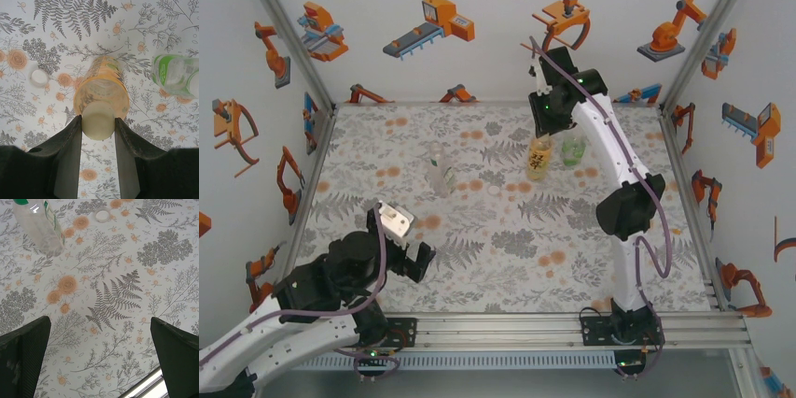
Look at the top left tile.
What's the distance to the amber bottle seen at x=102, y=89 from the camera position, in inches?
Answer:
Along the camera's viewing axis, the amber bottle seen at x=102, y=89 is 6.6 in out.
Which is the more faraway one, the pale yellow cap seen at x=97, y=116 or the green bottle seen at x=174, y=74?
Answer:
Of the pale yellow cap seen at x=97, y=116 and the green bottle seen at x=174, y=74, the more distant from the viewpoint is the green bottle.
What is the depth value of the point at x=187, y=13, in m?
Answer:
The point at x=187, y=13 is at a depth of 0.293 m.
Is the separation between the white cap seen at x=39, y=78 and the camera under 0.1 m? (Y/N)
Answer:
N.
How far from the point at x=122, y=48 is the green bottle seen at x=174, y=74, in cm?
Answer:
The straight-line distance between the green bottle seen at x=174, y=74 and the point at x=122, y=48 is 13.4 cm.
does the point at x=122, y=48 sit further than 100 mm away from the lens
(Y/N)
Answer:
Y.
